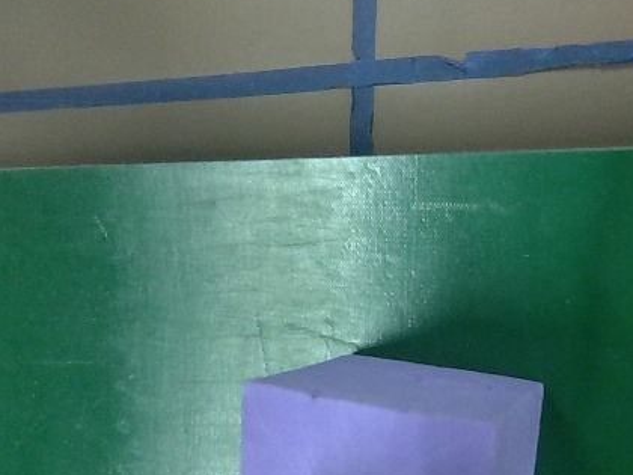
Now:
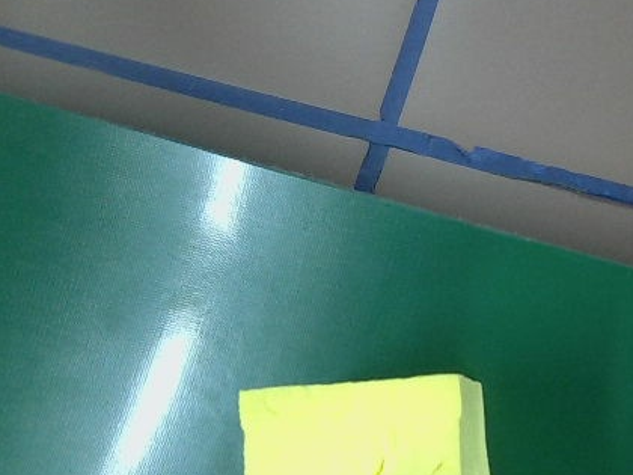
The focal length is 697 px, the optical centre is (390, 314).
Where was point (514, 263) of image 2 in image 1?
[529, 184]
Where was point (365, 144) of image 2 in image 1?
[347, 91]
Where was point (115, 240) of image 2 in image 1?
[113, 287]
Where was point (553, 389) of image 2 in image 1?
[615, 319]
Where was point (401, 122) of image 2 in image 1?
[379, 54]
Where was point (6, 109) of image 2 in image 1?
out of view
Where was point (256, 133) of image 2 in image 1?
[236, 119]
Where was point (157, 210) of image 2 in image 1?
[142, 243]
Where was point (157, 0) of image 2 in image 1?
[98, 13]
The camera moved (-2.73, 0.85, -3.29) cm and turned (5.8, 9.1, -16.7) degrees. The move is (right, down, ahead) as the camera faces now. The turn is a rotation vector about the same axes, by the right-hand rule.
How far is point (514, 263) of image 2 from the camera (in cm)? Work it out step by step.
Same point in image 1: (529, 184)
Lens distortion: small
With the camera's turn undone = (529, 184) rotated by (-5.8, -9.1, 16.7) degrees = (437, 285)
Disparity in x = 437 - 514 = -77 px
Pixels from centre = 437 - 390 = 47 px
Depth = (focal length · move right - pixels from centre · move ahead) / disparity = (697 · (-2.73) - 47 · (-3.29)) / (-77) = (-1902.81 - (-154.63)) / (-77) = -1748.18 / (-77) = 22.7 cm
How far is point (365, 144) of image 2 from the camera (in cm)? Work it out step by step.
Same point in image 1: (347, 91)
Lens distortion: small
With the camera's turn undone = (347, 91) rotated by (-5.8, -9.1, 16.7) degrees = (294, 144)
Disparity in x = 294 - 365 = -71 px
Pixels from centre = 294 - 390 = -96 px
Depth = (focal length · move right - pixels from centre · move ahead) / disparity = (697 · (-2.73) - (-96) · (-3.29)) / (-71) = (-1902.81 - 315.84) / (-71) = -2218.65 / (-71) = 31.2 cm
